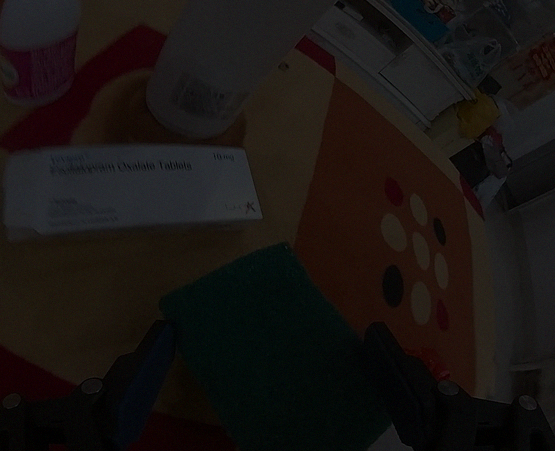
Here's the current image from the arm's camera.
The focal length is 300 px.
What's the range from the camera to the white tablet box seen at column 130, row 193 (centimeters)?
It's 12.0 cm away.

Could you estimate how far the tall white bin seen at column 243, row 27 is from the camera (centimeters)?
About 11.9 cm.

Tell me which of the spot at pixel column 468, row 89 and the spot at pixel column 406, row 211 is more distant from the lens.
I'd go with the spot at pixel column 468, row 89.

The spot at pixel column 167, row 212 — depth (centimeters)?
12.8 cm, roughly.

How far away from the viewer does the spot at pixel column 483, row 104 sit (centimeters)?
It's about 124.3 cm away.

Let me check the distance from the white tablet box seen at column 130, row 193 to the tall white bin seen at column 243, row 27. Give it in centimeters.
Roughly 9.1 cm in a straight line.

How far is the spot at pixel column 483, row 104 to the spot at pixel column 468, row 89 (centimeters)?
Estimated: 11.2 cm.

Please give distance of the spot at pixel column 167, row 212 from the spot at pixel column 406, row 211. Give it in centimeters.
The distance is about 22.6 cm.

